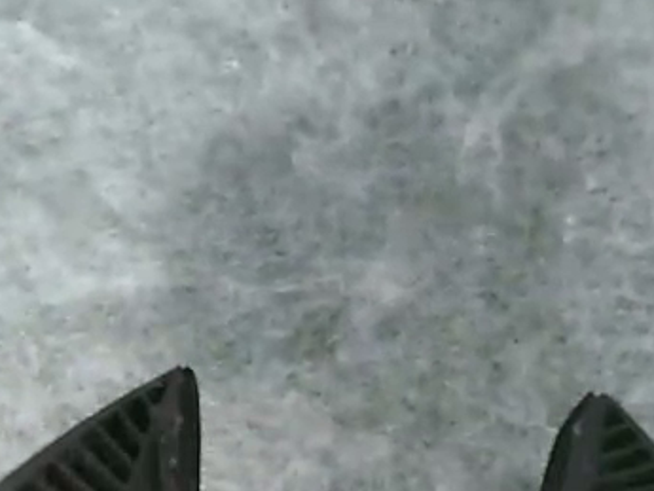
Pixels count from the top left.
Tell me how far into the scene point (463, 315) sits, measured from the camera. 135 mm
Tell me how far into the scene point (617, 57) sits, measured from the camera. 132 mm
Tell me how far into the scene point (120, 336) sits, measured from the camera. 133 mm
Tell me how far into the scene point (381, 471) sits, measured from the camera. 136 mm
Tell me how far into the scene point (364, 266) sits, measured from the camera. 133 mm
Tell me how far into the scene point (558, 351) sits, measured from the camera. 136 mm
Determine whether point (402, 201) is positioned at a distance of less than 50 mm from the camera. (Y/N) N
